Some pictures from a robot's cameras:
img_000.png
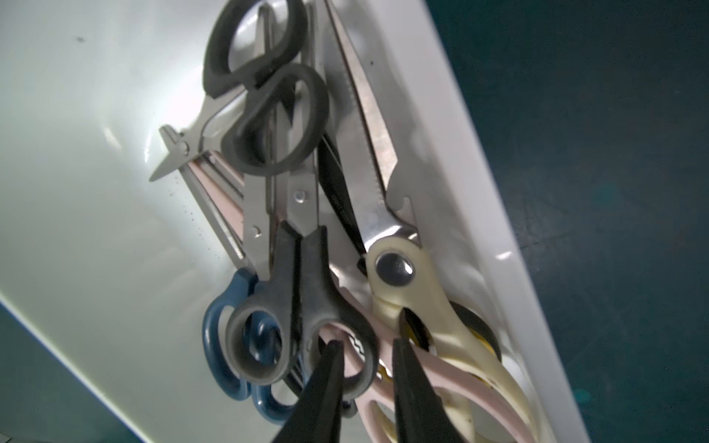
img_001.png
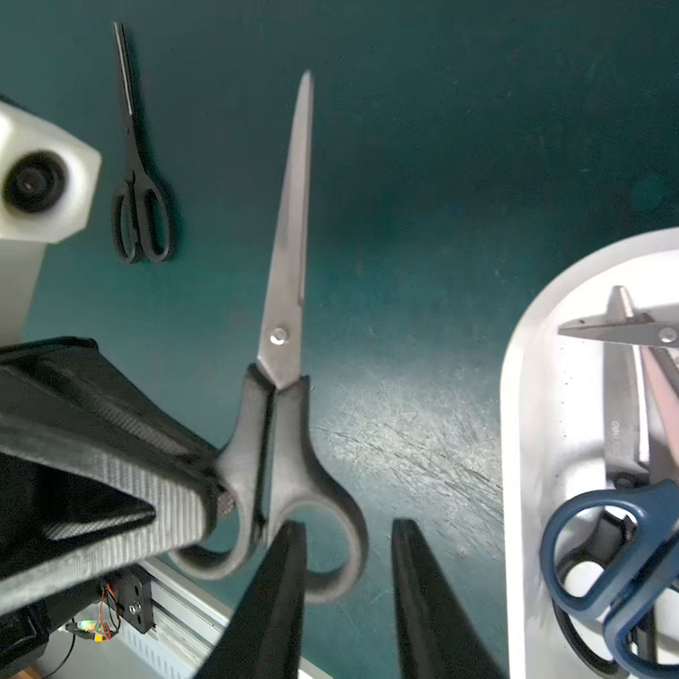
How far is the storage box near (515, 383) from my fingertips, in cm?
The storage box near (515, 383) is 8.2 cm away.
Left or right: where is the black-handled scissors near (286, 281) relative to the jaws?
Confirmed: left.
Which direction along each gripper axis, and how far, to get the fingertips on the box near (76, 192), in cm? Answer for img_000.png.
The fingertips need to go 12.4 cm to the left, 4.9 cm up and 3.8 cm forward.
